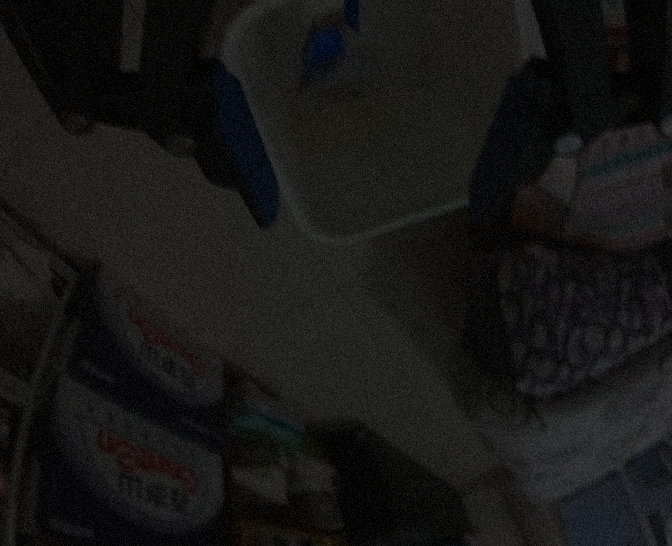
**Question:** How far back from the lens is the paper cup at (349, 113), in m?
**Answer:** 0.463 m

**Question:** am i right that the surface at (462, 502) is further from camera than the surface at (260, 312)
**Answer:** Yes

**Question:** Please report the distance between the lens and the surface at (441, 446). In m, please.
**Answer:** 1.498 m

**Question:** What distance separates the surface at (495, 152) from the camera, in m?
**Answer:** 0.094 m

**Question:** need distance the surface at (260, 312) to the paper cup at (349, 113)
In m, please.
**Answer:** 0.459 m

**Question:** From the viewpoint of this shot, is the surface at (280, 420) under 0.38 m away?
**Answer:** No

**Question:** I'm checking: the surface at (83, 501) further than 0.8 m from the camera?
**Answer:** No

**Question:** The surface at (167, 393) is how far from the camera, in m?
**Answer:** 0.615 m

